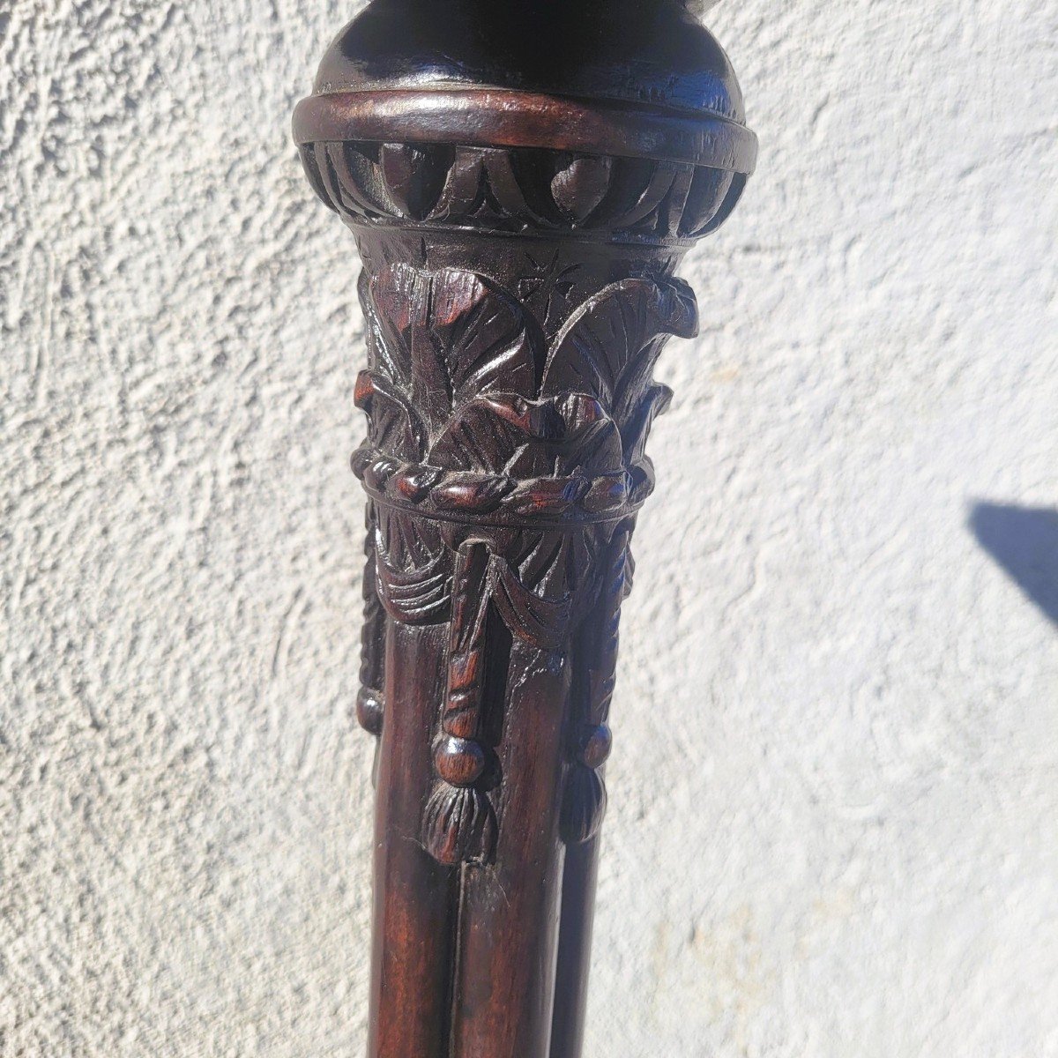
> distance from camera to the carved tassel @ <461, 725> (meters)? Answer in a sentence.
The carved tassel @ <461, 725> has a depth from the camera of 0.352m.
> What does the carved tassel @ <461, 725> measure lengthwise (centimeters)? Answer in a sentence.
The true length of the carved tassel @ <461, 725>, not its pixel size, is 7.6cm.
